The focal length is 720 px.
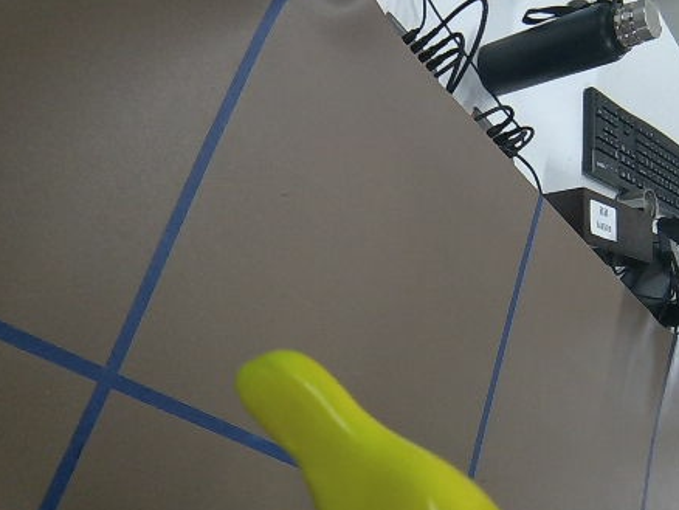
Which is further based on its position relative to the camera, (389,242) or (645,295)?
(645,295)

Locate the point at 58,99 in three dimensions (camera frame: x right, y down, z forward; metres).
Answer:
(-0.174, -0.096, 0.465)

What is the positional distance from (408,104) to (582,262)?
13.87 inches

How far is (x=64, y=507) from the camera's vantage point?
0.441 metres

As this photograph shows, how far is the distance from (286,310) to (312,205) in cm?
9.2

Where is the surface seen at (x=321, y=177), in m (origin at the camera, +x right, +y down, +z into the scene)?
(-0.014, -0.065, 0.608)

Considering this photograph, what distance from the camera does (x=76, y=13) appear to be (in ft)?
1.571

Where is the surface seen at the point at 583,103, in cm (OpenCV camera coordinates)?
(39.0, -24.3, 113.7)

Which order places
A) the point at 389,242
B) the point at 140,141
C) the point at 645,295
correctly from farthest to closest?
1. the point at 645,295
2. the point at 389,242
3. the point at 140,141

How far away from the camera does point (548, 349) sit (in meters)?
0.826

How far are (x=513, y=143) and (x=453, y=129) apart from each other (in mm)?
192

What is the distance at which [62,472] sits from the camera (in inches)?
17.44

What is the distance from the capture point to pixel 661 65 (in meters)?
1.384

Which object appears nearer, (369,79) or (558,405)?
(369,79)

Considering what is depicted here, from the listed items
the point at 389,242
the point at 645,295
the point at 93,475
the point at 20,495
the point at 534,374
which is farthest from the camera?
the point at 645,295

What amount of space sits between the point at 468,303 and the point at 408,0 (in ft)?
1.252

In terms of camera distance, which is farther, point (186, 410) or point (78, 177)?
point (186, 410)

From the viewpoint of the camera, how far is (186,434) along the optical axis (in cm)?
50.2

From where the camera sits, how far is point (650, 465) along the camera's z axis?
98.7cm

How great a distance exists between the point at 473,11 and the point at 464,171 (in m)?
0.322

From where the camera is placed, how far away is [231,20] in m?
0.561

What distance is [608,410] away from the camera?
0.915 metres

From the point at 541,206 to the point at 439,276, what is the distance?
0.698 ft
